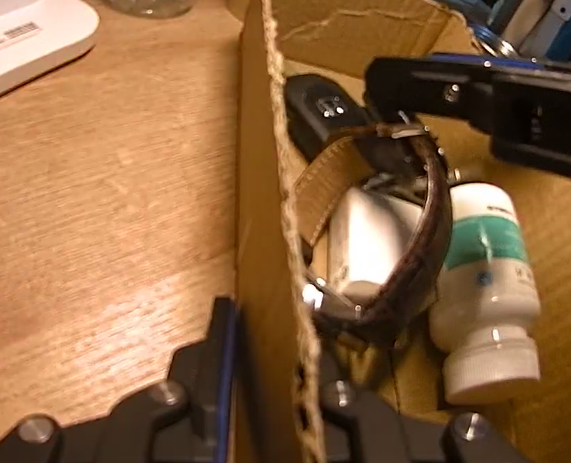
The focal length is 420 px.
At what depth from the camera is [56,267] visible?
11.9 centimetres

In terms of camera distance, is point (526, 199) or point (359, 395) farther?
point (526, 199)

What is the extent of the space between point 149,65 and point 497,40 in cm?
24.5

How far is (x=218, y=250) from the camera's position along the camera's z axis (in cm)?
14.8

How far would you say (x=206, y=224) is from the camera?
15.2cm

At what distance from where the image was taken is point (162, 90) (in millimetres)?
184

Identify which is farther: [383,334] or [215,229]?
[215,229]

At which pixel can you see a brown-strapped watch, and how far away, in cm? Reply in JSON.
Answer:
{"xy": [416, 259], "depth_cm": 10.8}

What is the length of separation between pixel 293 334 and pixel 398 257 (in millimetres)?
80

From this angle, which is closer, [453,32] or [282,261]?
[282,261]

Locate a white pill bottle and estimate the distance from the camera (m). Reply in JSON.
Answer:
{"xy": [492, 286], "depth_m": 0.128}

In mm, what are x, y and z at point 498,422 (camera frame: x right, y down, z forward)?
(86, 77, 142)

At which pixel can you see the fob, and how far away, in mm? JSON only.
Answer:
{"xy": [319, 107], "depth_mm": 183}

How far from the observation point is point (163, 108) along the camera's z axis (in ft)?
0.581

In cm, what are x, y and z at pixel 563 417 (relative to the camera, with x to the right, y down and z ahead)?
(10.7, 7.2, 12.4)

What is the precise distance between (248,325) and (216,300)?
0.047ft

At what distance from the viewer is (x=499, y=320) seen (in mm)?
126

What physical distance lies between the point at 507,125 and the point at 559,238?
101 millimetres

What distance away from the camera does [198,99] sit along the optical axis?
0.190 metres

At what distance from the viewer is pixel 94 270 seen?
4.91 inches
